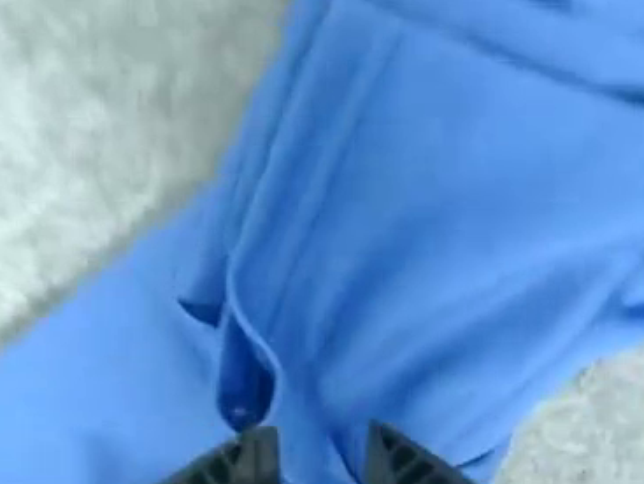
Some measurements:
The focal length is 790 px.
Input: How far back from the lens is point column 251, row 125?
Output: Somewhere near 0.186 metres.
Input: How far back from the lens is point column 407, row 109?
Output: Somewhere near 0.175 metres.
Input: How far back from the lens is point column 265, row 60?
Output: Somewhere near 0.196 metres.
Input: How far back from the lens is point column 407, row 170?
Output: Somewhere near 0.173 metres.
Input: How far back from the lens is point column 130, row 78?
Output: Somewhere near 0.197 metres.
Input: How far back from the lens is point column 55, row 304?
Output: Somewhere near 0.201 metres.
